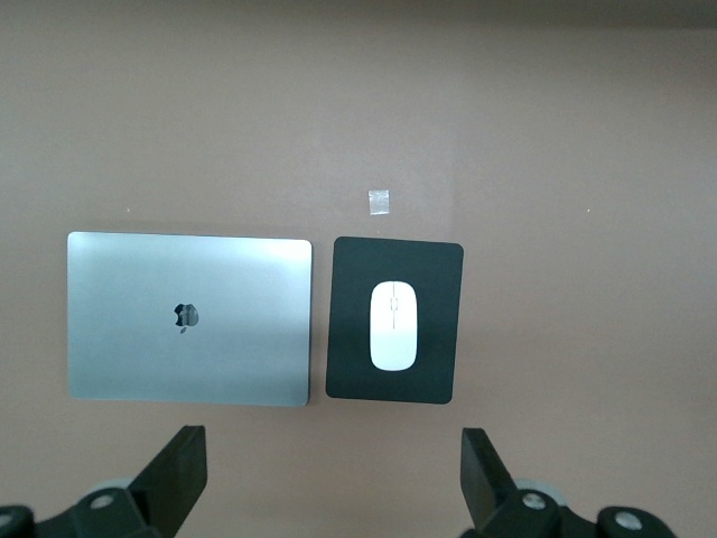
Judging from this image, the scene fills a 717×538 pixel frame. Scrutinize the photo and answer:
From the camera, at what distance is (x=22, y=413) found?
55.0 cm

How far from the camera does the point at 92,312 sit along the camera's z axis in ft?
1.748

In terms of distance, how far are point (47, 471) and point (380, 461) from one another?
42.9 cm

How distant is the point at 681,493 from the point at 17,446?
0.862m

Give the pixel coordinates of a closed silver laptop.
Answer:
(188,318)

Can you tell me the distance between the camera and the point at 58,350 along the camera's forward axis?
545mm

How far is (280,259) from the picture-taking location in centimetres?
53.1

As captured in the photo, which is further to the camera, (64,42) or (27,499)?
(27,499)

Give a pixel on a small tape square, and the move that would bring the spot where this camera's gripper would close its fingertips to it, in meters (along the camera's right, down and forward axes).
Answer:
[380, 201], offset (0.033, -0.152, 0.373)

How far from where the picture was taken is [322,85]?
1.732 feet

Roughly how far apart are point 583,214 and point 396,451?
382 mm

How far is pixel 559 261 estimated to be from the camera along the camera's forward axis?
54.3cm

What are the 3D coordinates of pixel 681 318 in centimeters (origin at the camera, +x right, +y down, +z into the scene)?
(40.8, 5.7, 54.9)

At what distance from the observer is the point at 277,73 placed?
52.7cm

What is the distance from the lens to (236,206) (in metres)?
0.536

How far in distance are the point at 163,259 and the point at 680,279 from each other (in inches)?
25.51

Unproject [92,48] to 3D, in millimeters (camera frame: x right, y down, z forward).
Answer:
(-328, -274, 523)
